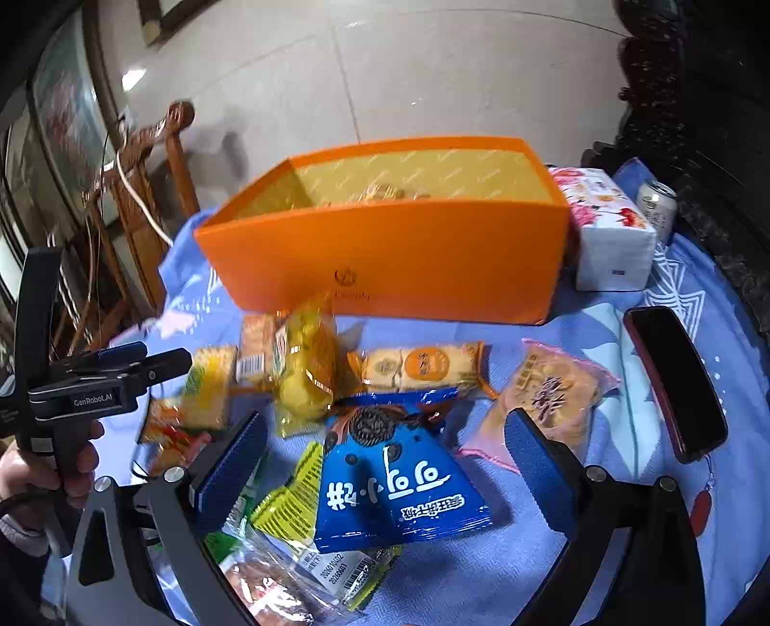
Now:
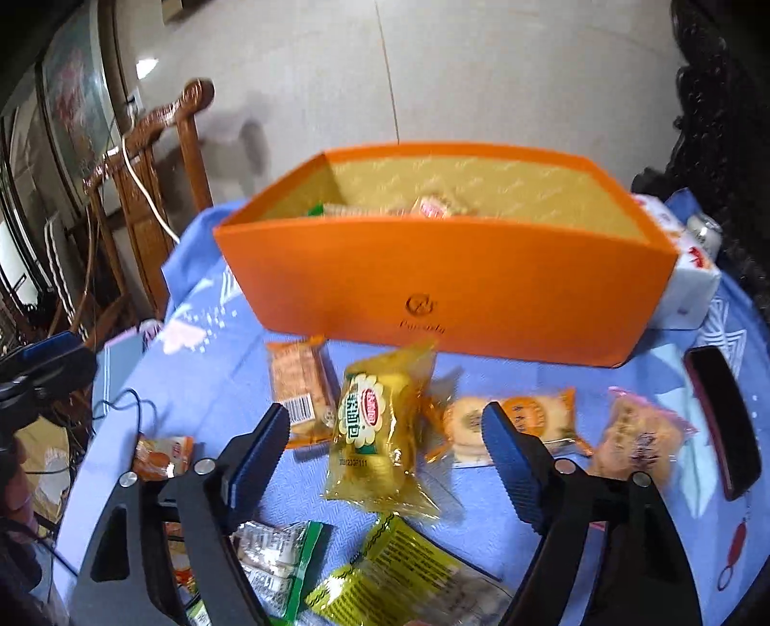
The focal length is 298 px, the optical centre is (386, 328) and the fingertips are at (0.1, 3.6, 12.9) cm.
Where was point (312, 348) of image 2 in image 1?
[274, 319]
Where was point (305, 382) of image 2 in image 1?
[263, 344]
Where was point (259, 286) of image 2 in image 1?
[233, 274]
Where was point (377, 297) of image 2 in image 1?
[323, 275]
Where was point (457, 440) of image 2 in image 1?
[367, 380]
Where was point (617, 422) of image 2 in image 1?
[522, 367]
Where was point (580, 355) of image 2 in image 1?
[498, 314]
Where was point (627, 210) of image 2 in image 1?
[542, 177]
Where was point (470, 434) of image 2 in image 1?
[378, 375]
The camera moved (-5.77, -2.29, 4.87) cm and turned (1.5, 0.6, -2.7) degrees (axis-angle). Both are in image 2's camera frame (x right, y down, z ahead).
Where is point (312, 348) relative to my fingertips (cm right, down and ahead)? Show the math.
In image 1: (274, 319)
Lens distortion: too large to triangulate
Depth by eye ≈ 22.9 cm
Right of the camera ≈ -5.9 cm
Down from the camera ≈ 1.6 cm
Offset = (right, down, depth) − fingertips = (-5.9, 1.6, 22.9) − (0.1, 3.6, 12.9) = (-6.0, -2.0, 10.0) cm
Between the fingers? no
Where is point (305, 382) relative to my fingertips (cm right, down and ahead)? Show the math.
In image 1: (263, 344)
Lens distortion: too large to triangulate
Depth by eye ≈ 20.3 cm
Right of the camera ≈ -5.8 cm
Down from the camera ≈ 3.8 cm
Offset = (right, down, depth) − fingertips = (-5.8, 3.8, 20.3) − (0.1, 3.6, 12.9) = (-5.9, 0.2, 7.4) cm
Between the fingers? no
